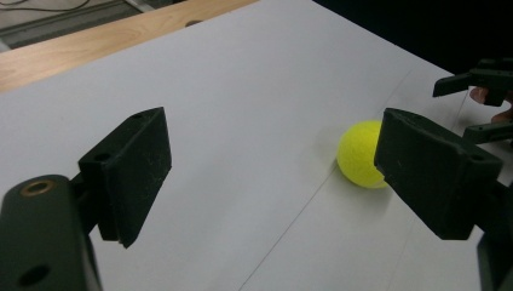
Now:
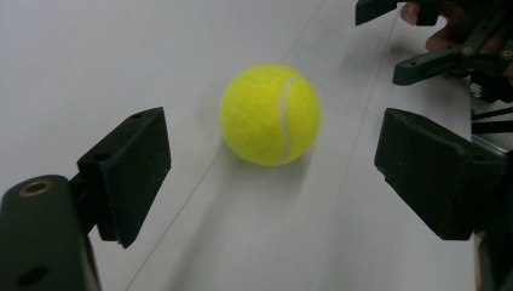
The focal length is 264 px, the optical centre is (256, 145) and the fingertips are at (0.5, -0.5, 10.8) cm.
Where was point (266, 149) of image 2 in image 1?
[372, 174]
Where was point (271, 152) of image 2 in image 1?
[374, 177]
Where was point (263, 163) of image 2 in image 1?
[364, 185]
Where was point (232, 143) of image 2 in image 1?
[346, 168]
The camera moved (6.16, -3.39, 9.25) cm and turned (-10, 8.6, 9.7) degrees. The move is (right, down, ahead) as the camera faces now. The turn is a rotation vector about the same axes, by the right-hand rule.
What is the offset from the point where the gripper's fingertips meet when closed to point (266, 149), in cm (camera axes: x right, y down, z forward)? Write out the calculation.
In image 1: (372, 174)
Lens distortion: small
Corrected for the turn = (372, 174) rotated by (10, -8.6, -9.7) degrees = (327, 112)
Parallax in x = 327 - 266 = 61 px
Pixels from centre = 327 - 256 = 71 px
Depth = (focal length * move right - pixels from centre * move ahead) / parallax = (264 * 6.16 - 71 * 9.25) / 61 = (1626.24 - 656.75) / 61 = 969.49 / 61 = 15.9 cm
Right of the camera = (x - centre x) * depth / focal length = (266 - 256) * 15.9 / 264 = 0.6 cm
Down from the camera = (y - centre y) * depth / focal length = (149 - 145) * 15.9 / 264 = 0.2 cm
From the fingertips = (right, down, depth) - fingertips = (0.6, 0.2, 15.9) - (0.5, -0.5, 10.8) = (0.1, 0.7, 5.1) cm
Between the fingers? no
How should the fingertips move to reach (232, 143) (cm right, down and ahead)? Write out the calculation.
In image 1: (346, 168)
Lens distortion: small
Corrected for the turn = (346, 168) rotated by (10, -8.6, -9.7) degrees = (303, 110)
Parallax in x = 303 - 232 = 71 px
Pixels from centre = 303 - 256 = 47 px
Depth = (focal length * move right - pixels from centre * move ahead) / parallax = (264 * 6.16 - 47 * 9.25) / 71 = (1626.24 - 434.75) / 71 = 1191.49 / 71 = 16.8 cm
Right of the camera = (x - centre x) * depth / focal length = (232 - 256) * 16.8 / 264 = -1.5 cm
Down from the camera = (y - centre y) * depth / focal length = (143 - 145) * 16.8 / 264 = -0.1 cm
From the fingertips = (right, down, depth) - fingertips = (-1.5, -0.1, 16.8) - (0.5, -0.5, 10.8) = (-2.0, 0.4, 6.0) cm
Between the fingers? no
